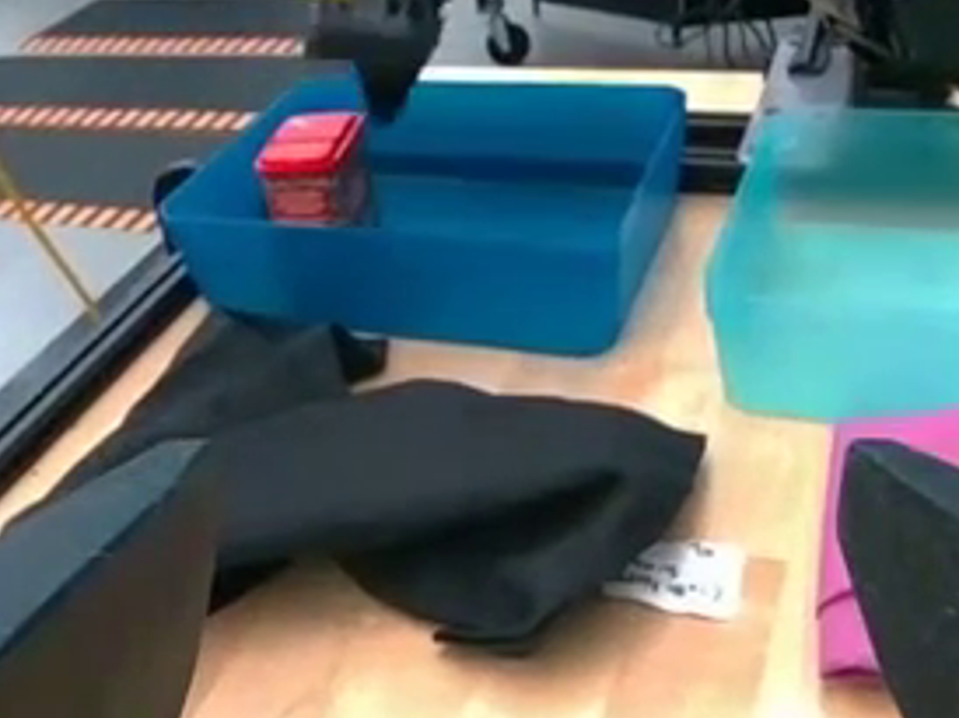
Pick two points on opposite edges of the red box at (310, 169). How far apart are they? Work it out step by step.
Physical size ≈ 6.0 cm
Endpoints: (257, 169), (365, 169)
Apparent size = 365 − 257 = 108 px
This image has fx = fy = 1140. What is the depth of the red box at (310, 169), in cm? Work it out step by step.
Distance from the camera = focal length × physical size ÷ apparent size = 1140 × 6.0 ÷ 108 = 63.3 cm
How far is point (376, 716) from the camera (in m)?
0.399
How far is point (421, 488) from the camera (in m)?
0.422
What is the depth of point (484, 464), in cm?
43.1
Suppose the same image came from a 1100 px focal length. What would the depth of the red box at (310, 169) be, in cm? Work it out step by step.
Distance from the camera = focal length × physical size ÷ apparent size = 1100 × 6.0 ÷ 108 = 61.1 cm
